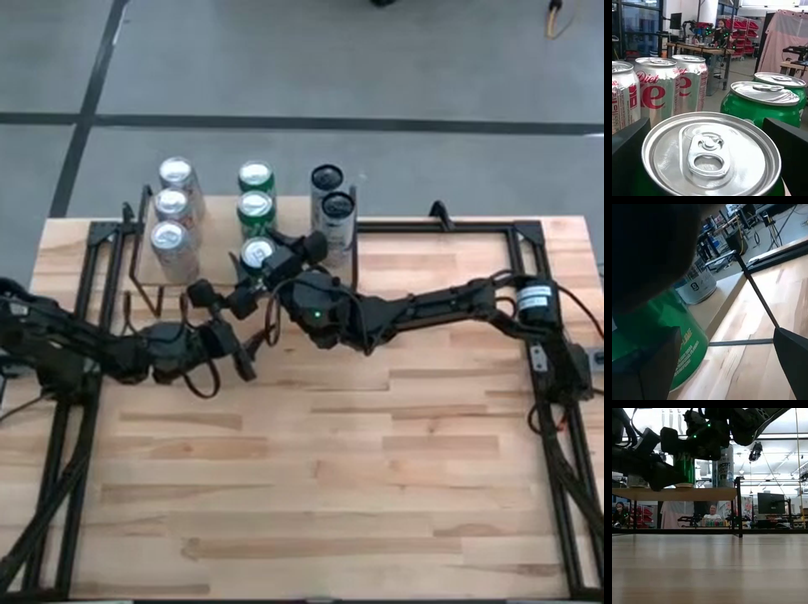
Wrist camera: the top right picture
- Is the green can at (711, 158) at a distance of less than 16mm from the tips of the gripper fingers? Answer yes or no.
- no
